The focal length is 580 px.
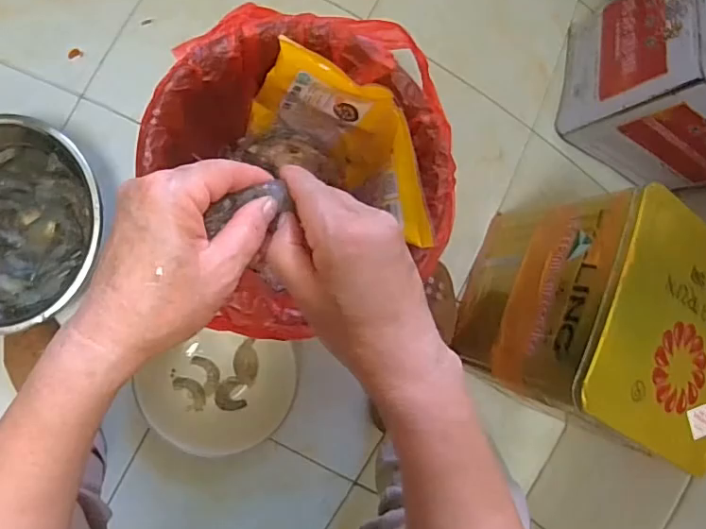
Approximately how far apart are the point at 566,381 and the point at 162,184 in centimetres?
42.9

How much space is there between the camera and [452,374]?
12.32 inches

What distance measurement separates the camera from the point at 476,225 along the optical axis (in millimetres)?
867

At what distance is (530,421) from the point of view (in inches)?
35.09

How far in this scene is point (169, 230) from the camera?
0.844 feet

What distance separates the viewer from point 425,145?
0.530 m

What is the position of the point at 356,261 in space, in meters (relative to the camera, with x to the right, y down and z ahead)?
(0.002, -0.001, 0.285)

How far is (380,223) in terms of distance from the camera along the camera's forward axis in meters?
0.297

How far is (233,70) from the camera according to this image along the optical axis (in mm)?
514

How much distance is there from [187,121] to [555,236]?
0.430m

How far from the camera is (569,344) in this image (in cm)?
54.1

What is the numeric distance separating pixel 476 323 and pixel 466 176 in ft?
0.742

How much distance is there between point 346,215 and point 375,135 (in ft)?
0.911

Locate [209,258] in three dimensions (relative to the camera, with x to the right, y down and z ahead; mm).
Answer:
(-68, -3, 272)

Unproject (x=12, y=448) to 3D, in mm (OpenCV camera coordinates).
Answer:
(-165, 89, 238)

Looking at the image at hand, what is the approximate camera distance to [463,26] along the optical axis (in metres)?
0.902

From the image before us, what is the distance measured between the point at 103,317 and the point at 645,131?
77.1cm

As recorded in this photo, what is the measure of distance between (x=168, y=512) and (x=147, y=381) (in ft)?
0.621
